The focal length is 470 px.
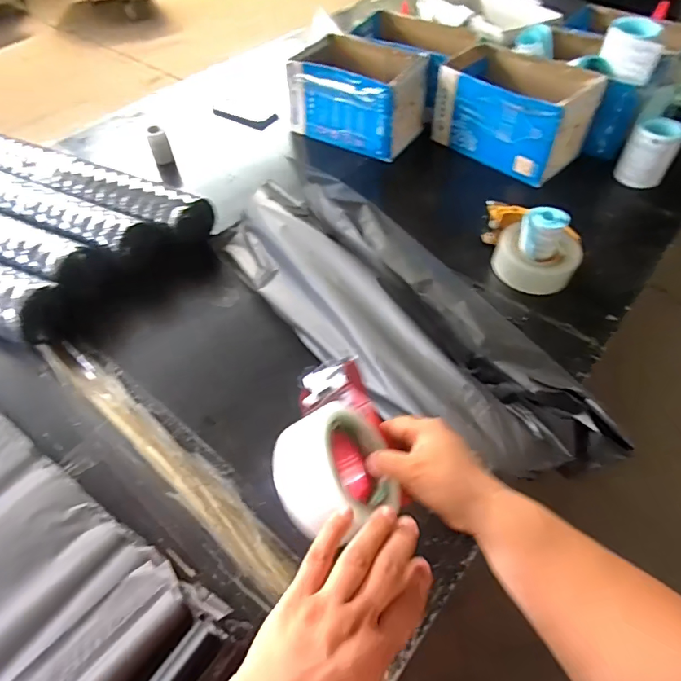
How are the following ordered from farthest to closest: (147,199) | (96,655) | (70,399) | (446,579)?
(147,199) → (70,399) → (446,579) → (96,655)

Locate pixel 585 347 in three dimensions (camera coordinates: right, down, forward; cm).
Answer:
(36.7, 1.0, 70.0)

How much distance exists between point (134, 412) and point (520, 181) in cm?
85.8

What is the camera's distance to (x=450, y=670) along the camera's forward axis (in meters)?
1.052

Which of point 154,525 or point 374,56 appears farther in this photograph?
point 374,56

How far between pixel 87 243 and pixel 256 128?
0.595 meters

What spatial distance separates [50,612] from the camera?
18.29 inches

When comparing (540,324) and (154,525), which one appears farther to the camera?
(540,324)

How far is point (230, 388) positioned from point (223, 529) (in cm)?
20.2

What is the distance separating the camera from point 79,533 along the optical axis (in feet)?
1.702

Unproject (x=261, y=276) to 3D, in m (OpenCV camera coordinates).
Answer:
(-0.128, -0.104, 0.760)

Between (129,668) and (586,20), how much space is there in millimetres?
1541

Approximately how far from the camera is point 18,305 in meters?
0.661

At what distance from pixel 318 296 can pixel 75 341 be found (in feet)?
1.281

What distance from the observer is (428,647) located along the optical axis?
107.4cm

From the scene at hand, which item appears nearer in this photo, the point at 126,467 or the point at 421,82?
the point at 126,467

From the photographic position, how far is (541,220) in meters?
0.733

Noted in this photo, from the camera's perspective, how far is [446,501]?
1.287ft

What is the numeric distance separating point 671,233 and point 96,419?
101.5cm

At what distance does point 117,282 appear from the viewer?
781mm

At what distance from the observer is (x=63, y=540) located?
50.9 centimetres

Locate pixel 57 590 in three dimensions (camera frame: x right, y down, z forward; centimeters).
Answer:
(-28.8, 25.4, 47.5)

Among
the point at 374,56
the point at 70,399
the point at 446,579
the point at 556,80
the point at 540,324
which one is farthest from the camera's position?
the point at 374,56
